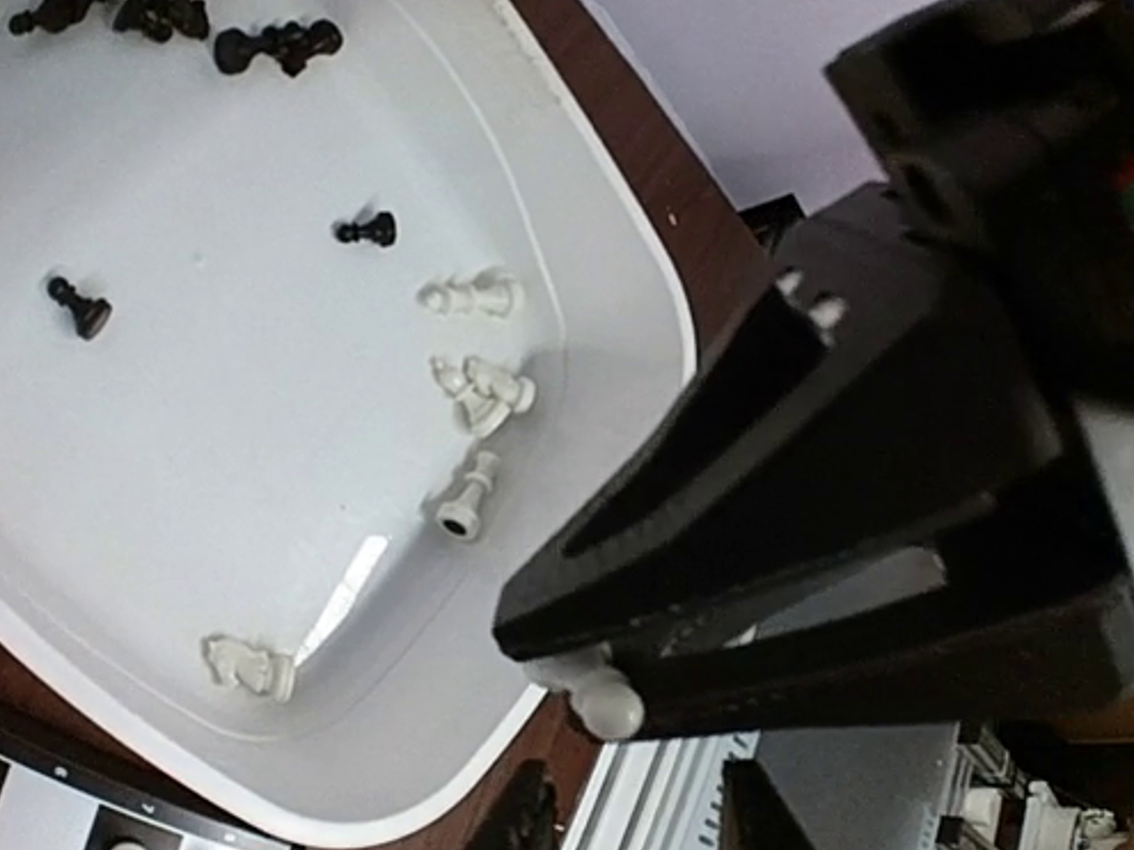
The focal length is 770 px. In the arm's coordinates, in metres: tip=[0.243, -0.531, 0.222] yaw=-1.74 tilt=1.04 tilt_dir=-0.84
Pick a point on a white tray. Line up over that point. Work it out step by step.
White tray: at (211, 468)
Spot straight below the gripper: (201, 671)
Offset right in the image ≈ -0.003 m
Offset up in the image ≈ 0.072 m
Image right, in the arm's axes = (cos(yaw), sin(yaw)) = (cos(-1.74), sin(-1.74)) = (-0.168, -0.986)
Image up, in the arm's axes = (-sin(yaw), cos(yaw)) = (0.986, -0.168)
Move = offset right × image right + offset up × image up = -0.003 × (-0.168, -0.986) + 0.072 × (0.986, -0.168) = (0.071, -0.009) m
New position = tip + move = (0.243, -0.531) + (0.071, -0.009) = (0.314, -0.540) m
Length of the move = √(0.071² + (-0.009)²) = 0.072 m
Already lined up (within 0.02 m)? 0.072 ≥ 0.02, so no
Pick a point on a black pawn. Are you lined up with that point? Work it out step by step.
Black pawn: at (90, 312)
Spot straight below the gripper: (201, 671)
Offset right in the image ≈ -0.061 m
Offset up in the image ≈ 0.111 m
Image right, in the arm's axes = (cos(yaw), sin(yaw)) = (cos(-1.74), sin(-1.74)) = (-0.168, -0.986)
Image up, in the arm's axes = (-sin(yaw), cos(yaw)) = (0.986, -0.168)
Move = offset right × image right + offset up × image up = -0.061 × (-0.168, -0.986) + 0.111 × (0.986, -0.168) = (0.120, 0.041) m
New position = tip + move = (0.243, -0.531) + (0.120, 0.041) = (0.363, -0.490) m
Length of the move = √(0.120² + 0.041²) = 0.127 m
Lined up (within 0.02 m)? 0.127 ≥ 0.02, so no
